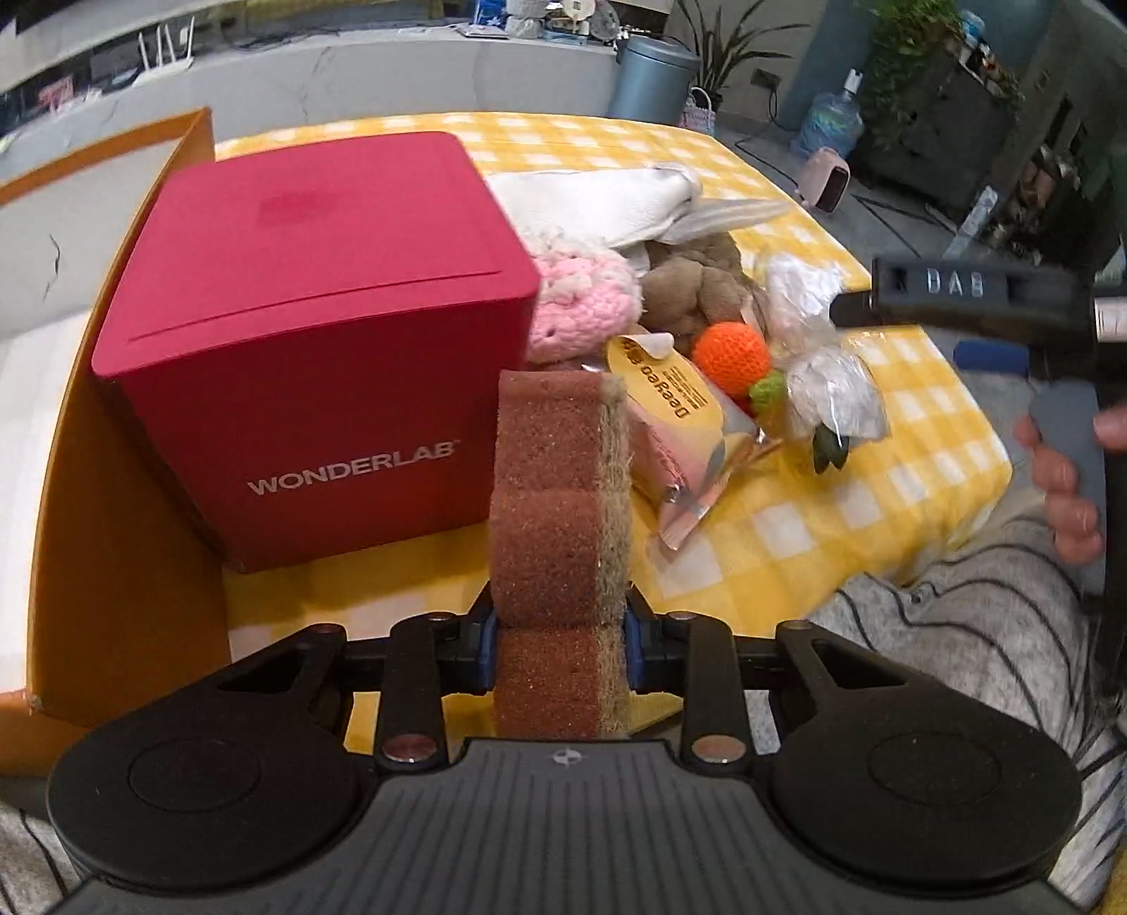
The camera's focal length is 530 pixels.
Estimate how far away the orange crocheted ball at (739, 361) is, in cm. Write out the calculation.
Physical span ≈ 3.8 cm
Edges: (706, 330), (760, 380)
Span in pixels = √((760 - 706)² + (380 - 330)²) = 74 px
Depth = focal length × physical span / span in pixels = 530 × 3.8 / 74 = 27.2 cm
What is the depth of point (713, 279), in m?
0.272
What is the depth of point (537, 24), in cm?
125.6
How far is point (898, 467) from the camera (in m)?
0.299
